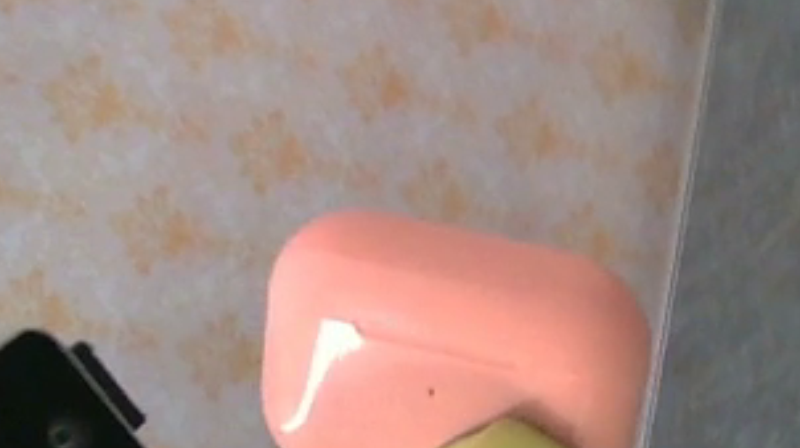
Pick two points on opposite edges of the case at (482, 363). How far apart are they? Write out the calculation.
True size ~ 5.8 cm
Opposite edges: (267, 337), (645, 384)
Apparent size = sqrt((645 - 267)**2 + (384 - 337)**2) = 381 px
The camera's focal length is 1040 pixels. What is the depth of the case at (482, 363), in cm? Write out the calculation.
Depth = focal length * true size / apparent size = 1040 * 5.8 / 381 = 15.8 cm
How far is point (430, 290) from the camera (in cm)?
15.1
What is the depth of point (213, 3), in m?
0.71
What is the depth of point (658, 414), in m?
0.70
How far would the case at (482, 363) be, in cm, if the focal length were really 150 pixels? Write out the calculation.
Depth = focal length * true size / apparent size = 150 * 5.8 / 381 = 2.3 cm
